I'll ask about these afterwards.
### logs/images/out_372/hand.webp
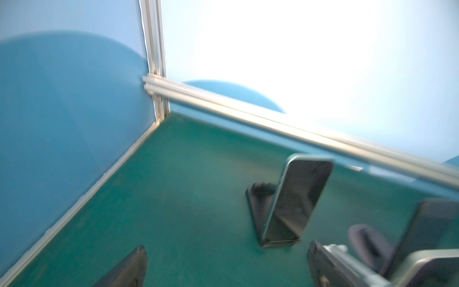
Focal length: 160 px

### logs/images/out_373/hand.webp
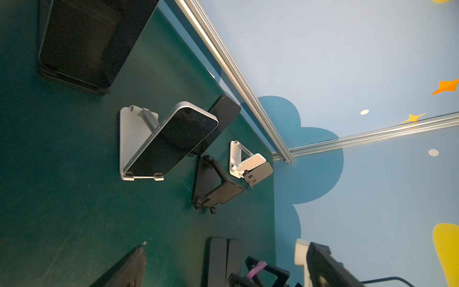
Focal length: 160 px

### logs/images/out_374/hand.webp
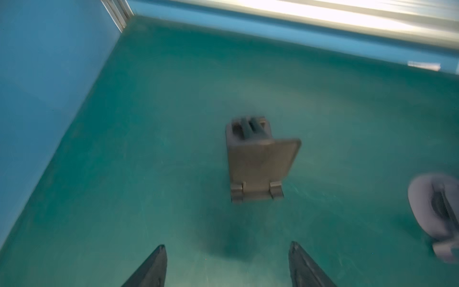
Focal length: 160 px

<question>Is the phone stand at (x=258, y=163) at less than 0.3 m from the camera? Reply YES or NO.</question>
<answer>YES</answer>
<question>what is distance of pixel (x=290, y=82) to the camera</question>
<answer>The range from the camera to pixel (x=290, y=82) is 0.280 m.</answer>
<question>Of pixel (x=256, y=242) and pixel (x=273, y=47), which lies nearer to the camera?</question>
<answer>Between pixel (x=273, y=47) and pixel (x=256, y=242), the nearer to the camera turns out to be pixel (x=256, y=242).</answer>
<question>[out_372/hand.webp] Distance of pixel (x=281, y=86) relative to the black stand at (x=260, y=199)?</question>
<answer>The distance of the black stand at (x=260, y=199) from pixel (x=281, y=86) is about 0.255 m.</answer>
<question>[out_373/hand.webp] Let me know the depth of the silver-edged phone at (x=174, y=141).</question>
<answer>From where the picture was taken, the silver-edged phone at (x=174, y=141) is about 0.216 m away.</answer>
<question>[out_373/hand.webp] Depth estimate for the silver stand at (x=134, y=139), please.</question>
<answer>The silver stand at (x=134, y=139) has a depth from the camera of 0.261 m.</answer>
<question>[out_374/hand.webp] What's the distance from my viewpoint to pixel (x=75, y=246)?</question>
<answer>Looking through the camera, pixel (x=75, y=246) is about 0.224 m away.</answer>
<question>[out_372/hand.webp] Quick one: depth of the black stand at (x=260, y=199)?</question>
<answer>Seen from the camera, the black stand at (x=260, y=199) lies at a depth of 0.326 m.</answer>
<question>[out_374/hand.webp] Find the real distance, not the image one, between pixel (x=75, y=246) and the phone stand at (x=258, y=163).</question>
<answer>The direct distance between pixel (x=75, y=246) and the phone stand at (x=258, y=163) works out to 0.275 m.</answer>
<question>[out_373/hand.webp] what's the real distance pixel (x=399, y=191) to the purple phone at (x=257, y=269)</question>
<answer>The Euclidean distance from pixel (x=399, y=191) to the purple phone at (x=257, y=269) measures 0.676 m.</answer>
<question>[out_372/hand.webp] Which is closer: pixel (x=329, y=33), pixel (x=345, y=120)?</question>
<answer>In the comparison between pixel (x=329, y=33) and pixel (x=345, y=120), the closer to the camera is pixel (x=329, y=33).</answer>
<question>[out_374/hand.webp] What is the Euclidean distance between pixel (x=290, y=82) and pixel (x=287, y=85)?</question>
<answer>Between pixel (x=290, y=82) and pixel (x=287, y=85), the distance is 0.008 m.</answer>
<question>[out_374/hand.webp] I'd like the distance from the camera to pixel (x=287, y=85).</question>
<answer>Relative to the camera, pixel (x=287, y=85) sits at a depth of 0.278 m.</answer>
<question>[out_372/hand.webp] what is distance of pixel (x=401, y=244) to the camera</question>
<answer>The depth of pixel (x=401, y=244) is 0.236 m.</answer>
